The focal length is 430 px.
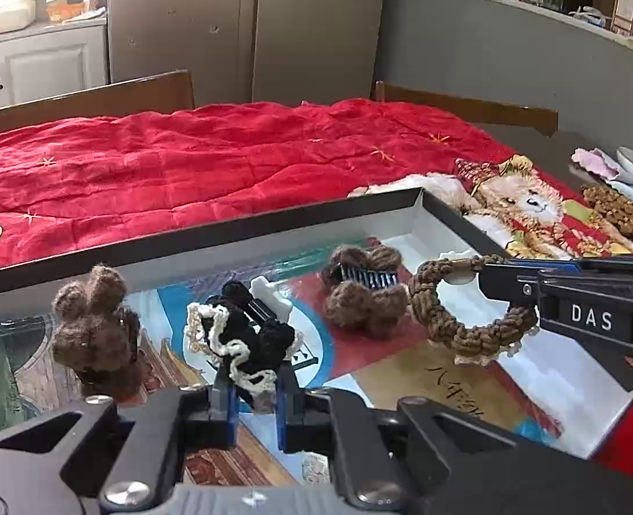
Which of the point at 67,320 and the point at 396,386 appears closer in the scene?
the point at 67,320

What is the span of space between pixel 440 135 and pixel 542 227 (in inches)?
8.11

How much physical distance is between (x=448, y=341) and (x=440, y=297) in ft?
0.22

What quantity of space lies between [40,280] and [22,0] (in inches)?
67.72

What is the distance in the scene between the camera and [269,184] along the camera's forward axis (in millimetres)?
364

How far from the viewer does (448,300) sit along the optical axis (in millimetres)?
268

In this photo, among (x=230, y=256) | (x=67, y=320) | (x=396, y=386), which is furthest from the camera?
(x=230, y=256)

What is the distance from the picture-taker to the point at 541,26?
0.90 metres

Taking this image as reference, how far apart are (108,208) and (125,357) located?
0.19 m

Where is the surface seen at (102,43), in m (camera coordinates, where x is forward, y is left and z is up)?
(1.292, 0.754, 0.797)

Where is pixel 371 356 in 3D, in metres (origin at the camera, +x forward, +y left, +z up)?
(0.222, -0.030, -0.052)

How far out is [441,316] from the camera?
211 mm

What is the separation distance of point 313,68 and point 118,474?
1.45m

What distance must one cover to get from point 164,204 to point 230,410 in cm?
25.4

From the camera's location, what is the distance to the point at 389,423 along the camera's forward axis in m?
0.09

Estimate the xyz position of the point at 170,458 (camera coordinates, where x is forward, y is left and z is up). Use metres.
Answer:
(0.067, 0.025, -0.036)

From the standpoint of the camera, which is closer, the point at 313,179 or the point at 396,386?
the point at 396,386

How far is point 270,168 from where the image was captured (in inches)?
15.46

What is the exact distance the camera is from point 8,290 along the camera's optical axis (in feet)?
0.60

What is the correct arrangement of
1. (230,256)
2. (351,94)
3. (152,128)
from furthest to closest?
1. (351,94)
2. (152,128)
3. (230,256)

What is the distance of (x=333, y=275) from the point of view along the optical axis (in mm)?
236

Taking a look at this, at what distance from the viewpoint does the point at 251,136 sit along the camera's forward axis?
1.470 feet

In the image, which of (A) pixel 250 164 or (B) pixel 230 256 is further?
(A) pixel 250 164
